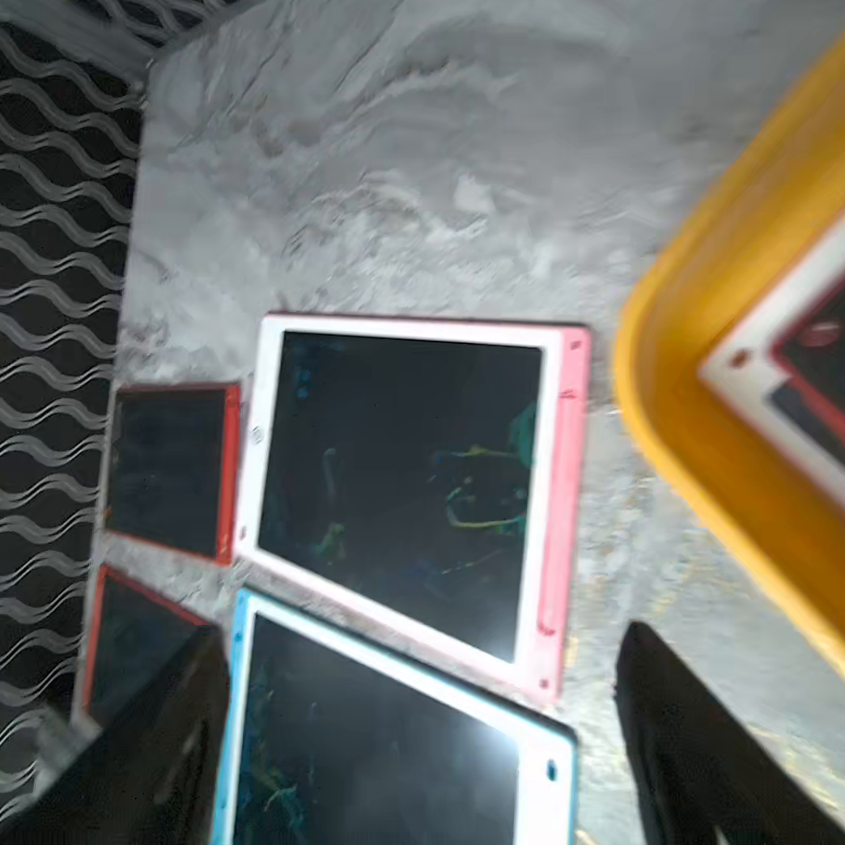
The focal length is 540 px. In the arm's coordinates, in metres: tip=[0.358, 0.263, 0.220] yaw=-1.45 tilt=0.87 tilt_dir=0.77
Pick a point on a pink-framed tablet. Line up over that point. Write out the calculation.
Pink-framed tablet: at (414, 435)
Going straight down, the gripper lands at: (686, 537)
Offset right in the image ≈ -0.162 m
Offset up in the image ≈ 0.050 m
Image right, in the arm's axes = (cos(yaw), sin(yaw)) = (cos(-1.45), sin(-1.45)) = (0.121, -0.993)
Image up, in the arm's axes = (-sin(yaw), cos(yaw)) = (0.993, 0.121)
Move = offset right × image right + offset up × image up = -0.162 × (0.121, -0.993) + 0.050 × (0.993, 0.121) = (0.030, 0.167) m
Target = tip + move = (0.358, 0.263) + (0.030, 0.167) = (0.388, 0.430) m
Distance to move = √(0.030² + 0.167²) = 0.170 m
Already lined up (within 0.02 m)? 0.170 ≥ 0.02, so no
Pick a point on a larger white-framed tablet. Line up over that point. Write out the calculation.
Larger white-framed tablet: at (365, 749)
Going straight down, the gripper lands at: (686, 537)
Offset right in the image ≈ -0.202 m
Offset up in the image ≈ -0.138 m
Image right, in the arm's axes = (cos(yaw), sin(yaw)) = (cos(-1.45), sin(-1.45)) = (0.121, -0.993)
Image up, in the arm's axes = (-sin(yaw), cos(yaw)) = (0.993, 0.121)
Move = offset right × image right + offset up × image up = -0.202 × (0.121, -0.993) + (-0.138) × (0.993, 0.121) = (-0.161, 0.184) m
Target = tip + move = (0.358, 0.263) + (-0.161, 0.184) = (0.197, 0.447) m
Distance to move = √((-0.161)² + 0.184²) = 0.244 m
Already lined up (within 0.02 m)? 0.244 ≥ 0.02, so no
